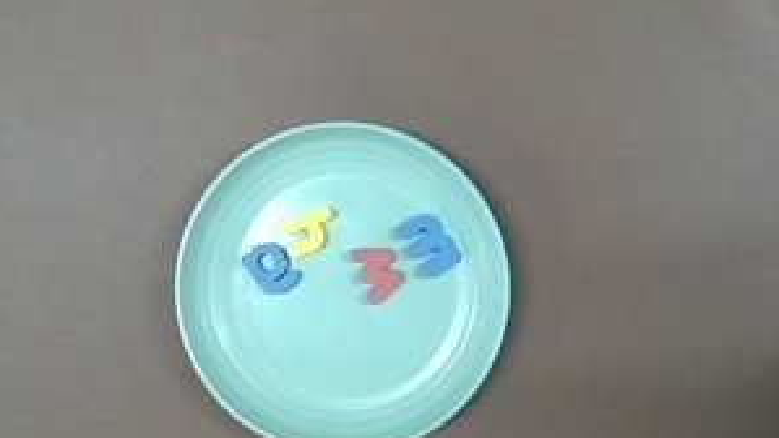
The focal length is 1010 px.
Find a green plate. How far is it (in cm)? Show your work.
Pixel: (217, 374)
Endpoints: (173, 290), (511, 290)
Size in the image = 511 − 173 = 338 px
Actual size ≈ 20.2 cm
Distance from the camera = focal length × actual size / size in the image = 1010 × 20.2 / 338 = 60.4 cm
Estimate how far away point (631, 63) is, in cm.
61.8
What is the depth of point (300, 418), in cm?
61.5
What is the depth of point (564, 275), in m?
0.624
